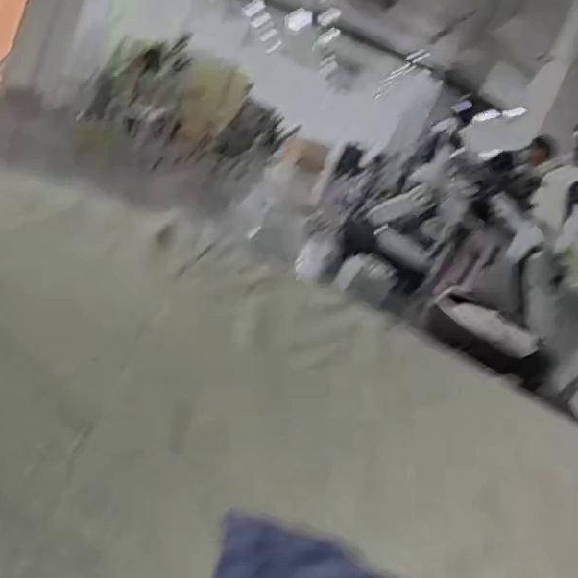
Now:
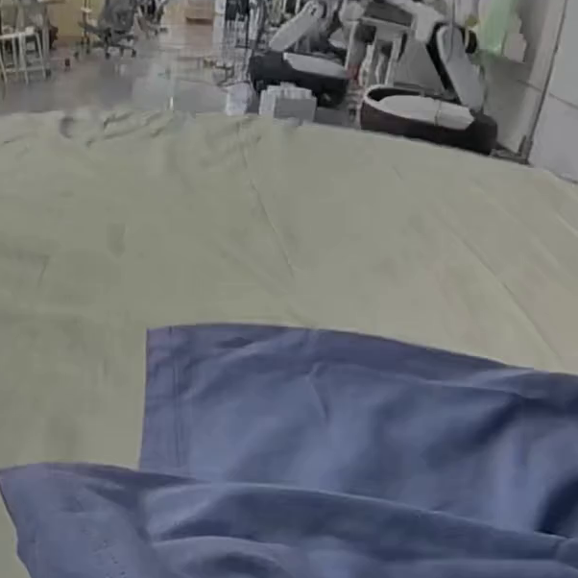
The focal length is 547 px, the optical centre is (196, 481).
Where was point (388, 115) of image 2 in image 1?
[454, 323]
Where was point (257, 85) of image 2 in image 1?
[343, 250]
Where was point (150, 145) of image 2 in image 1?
[242, 301]
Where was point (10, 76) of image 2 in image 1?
[122, 149]
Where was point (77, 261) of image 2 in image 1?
[125, 446]
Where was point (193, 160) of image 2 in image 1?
[283, 340]
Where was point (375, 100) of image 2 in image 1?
[450, 304]
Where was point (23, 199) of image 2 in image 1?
[89, 321]
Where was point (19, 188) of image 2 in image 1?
[89, 303]
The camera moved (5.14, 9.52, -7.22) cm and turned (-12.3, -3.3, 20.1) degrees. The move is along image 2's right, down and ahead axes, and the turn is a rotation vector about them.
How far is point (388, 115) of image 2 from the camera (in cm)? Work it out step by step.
Match in image 1: (454, 323)
Lens distortion: too large to triangulate
Depth ≈ 227.8 cm
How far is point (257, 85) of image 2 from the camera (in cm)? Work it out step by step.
Match in image 1: (343, 250)
Lens distortion: too large to triangulate
Depth ≈ 309.7 cm
